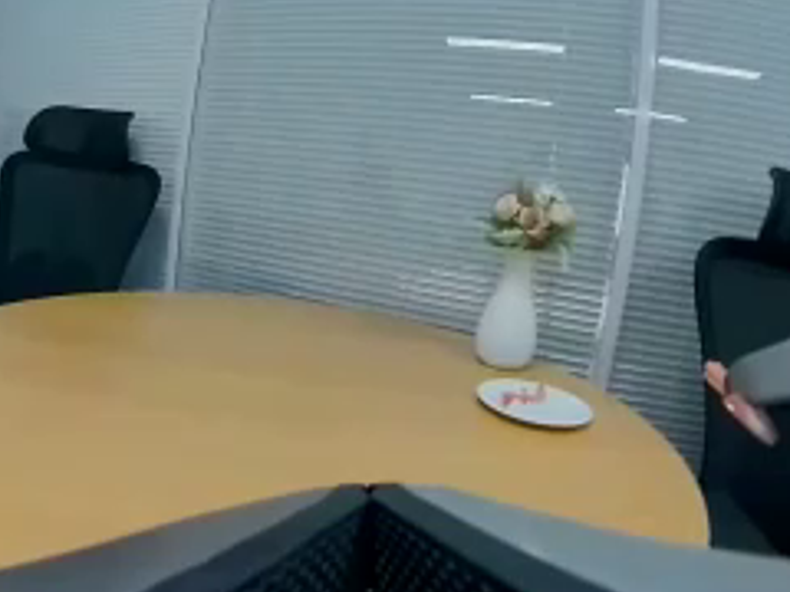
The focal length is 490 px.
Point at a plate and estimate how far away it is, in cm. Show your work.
Position in the image: (518, 399)
Opposite edges: (478, 387), (589, 419)
Apparent size = √((589 − 478)² + (419 − 387)²) = 116 px
Physical size ≈ 15.4 cm
Distance from the camera = focal length × physical size ÷ apparent size = 490 × 15.4 ÷ 116 = 65.1 cm
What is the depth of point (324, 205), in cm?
119.0
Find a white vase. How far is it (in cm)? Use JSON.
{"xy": [511, 310], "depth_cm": 78.9}
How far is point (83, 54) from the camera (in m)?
1.441
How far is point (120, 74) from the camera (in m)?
1.387
